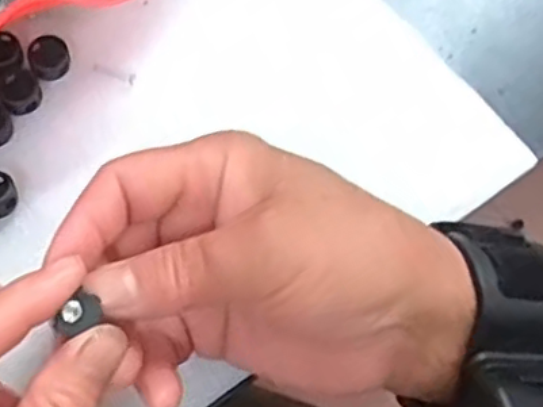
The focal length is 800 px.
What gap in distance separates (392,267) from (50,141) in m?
0.152

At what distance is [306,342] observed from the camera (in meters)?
0.246

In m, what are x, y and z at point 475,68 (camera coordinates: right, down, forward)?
(0.087, -0.059, 0.355)

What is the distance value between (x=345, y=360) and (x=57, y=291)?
0.089m

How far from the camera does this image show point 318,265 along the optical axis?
229 mm

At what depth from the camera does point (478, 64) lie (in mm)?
356

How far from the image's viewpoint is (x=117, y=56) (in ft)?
1.084

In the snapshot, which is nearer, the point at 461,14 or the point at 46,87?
the point at 46,87

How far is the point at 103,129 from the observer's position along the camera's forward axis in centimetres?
32.0

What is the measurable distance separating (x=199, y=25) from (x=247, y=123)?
51 mm

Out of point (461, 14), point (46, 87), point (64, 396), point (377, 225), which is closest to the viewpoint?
point (64, 396)

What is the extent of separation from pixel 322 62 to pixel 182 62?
5.9cm

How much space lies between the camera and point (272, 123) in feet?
1.058

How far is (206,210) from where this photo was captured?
252 mm

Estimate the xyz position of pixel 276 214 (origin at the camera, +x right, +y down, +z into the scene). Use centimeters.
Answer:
(0.1, 0.3, 23.5)

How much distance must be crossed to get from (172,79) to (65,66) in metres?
0.045

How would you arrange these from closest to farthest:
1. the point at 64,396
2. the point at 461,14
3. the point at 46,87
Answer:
the point at 64,396 → the point at 46,87 → the point at 461,14

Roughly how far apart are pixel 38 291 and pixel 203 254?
0.156 ft

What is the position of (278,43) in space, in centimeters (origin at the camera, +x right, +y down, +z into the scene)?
(0.3, -6.7, 33.8)

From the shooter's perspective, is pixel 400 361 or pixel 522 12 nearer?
pixel 400 361

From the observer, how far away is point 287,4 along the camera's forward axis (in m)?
0.345

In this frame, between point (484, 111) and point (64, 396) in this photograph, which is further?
point (484, 111)

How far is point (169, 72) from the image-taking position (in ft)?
1.079
